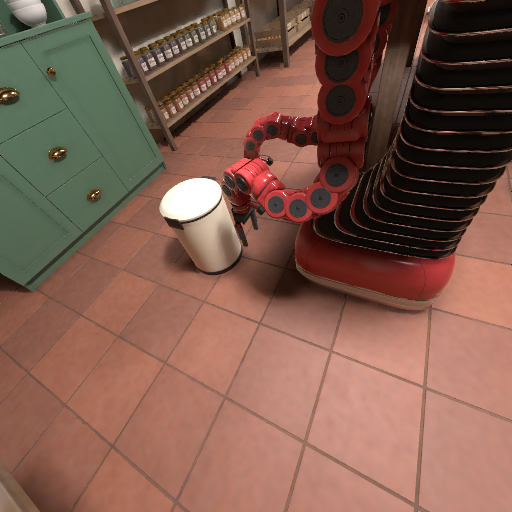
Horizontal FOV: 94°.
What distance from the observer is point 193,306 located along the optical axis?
1036mm

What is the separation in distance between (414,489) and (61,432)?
108.8 cm

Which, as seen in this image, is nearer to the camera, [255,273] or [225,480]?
[225,480]

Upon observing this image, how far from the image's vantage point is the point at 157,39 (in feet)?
6.521

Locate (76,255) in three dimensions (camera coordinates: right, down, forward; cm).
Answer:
(-106.7, -0.3, 141.4)

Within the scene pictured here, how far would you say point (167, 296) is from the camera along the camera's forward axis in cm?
109.7

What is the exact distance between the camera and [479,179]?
497 millimetres

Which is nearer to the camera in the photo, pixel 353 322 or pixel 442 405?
pixel 442 405

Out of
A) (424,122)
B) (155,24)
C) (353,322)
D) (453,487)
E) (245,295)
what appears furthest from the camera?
(155,24)

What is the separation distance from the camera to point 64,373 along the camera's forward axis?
37.68 inches

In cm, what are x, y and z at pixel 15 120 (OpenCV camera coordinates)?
(-107.5, -60.6, 106.4)

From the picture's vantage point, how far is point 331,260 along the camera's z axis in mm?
808

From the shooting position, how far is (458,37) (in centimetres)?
36.9

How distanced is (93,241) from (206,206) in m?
1.032

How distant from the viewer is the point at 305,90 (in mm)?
2331

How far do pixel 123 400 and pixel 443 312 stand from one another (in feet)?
3.831

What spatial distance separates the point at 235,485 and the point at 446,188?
3.048ft

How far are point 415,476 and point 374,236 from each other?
2.056 ft

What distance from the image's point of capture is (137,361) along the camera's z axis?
36.58 inches

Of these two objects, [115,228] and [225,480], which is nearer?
[225,480]

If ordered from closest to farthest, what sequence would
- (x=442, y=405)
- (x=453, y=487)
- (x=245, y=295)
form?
(x=453, y=487) → (x=442, y=405) → (x=245, y=295)

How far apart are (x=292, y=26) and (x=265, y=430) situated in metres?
4.042

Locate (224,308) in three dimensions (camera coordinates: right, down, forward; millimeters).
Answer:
(-132, 221, 1001)
